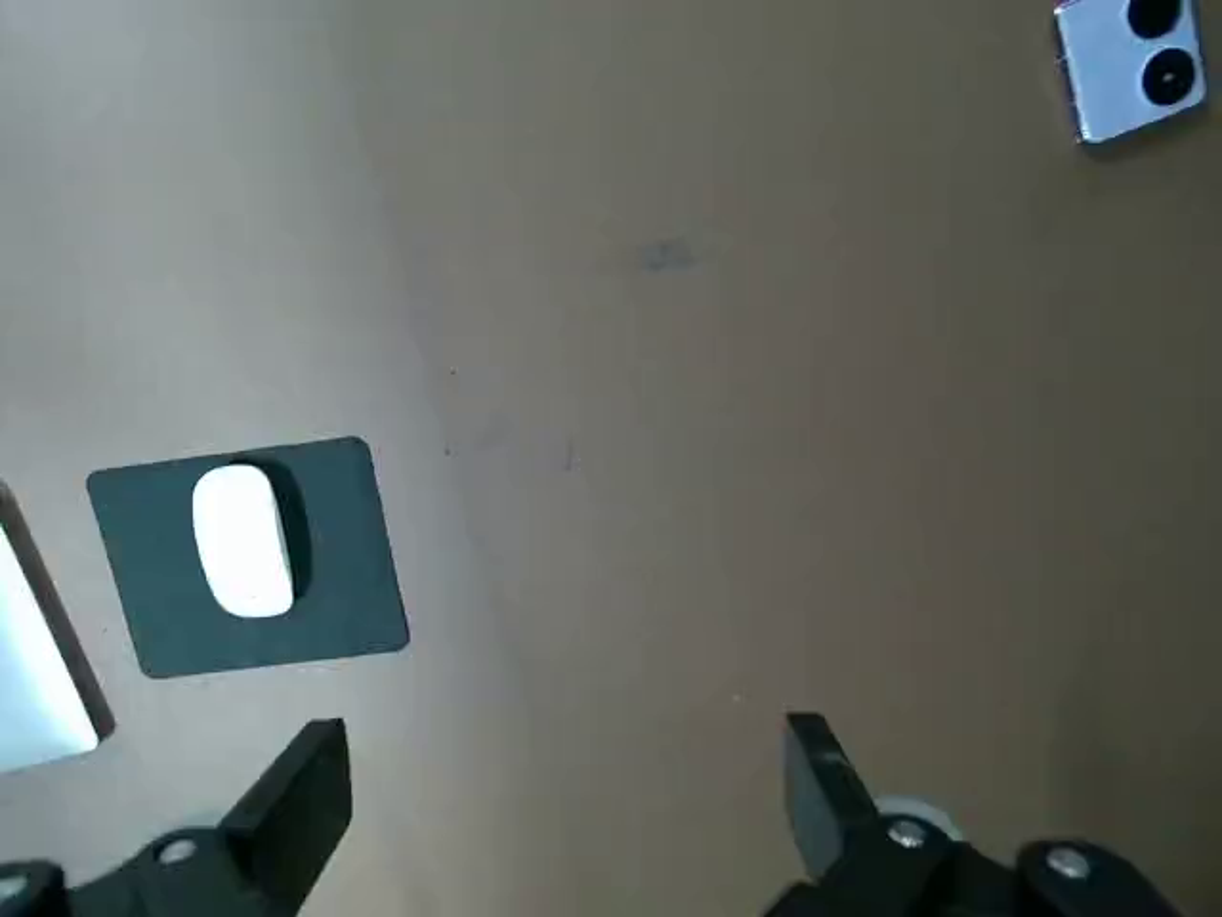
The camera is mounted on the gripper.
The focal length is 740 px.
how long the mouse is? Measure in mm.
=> 110 mm
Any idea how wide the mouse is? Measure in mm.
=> 64 mm
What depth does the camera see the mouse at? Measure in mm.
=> 516 mm
